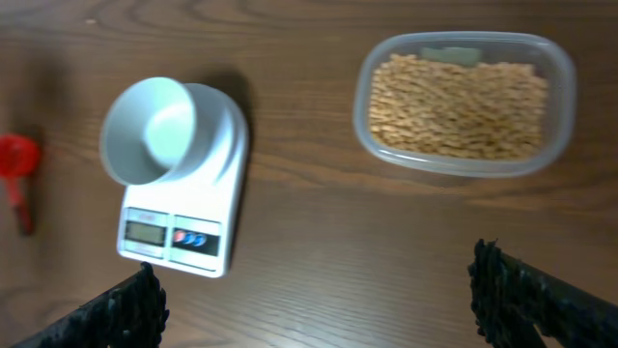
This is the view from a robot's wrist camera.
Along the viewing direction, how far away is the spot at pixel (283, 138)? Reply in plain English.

The depth at the spot at pixel (283, 138) is 15 inches.

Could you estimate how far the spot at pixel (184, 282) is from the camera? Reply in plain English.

The photo places the spot at pixel (184, 282) at a depth of 15 inches.

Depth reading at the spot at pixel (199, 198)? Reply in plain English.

The spot at pixel (199, 198) appears at a camera distance of 14 inches.

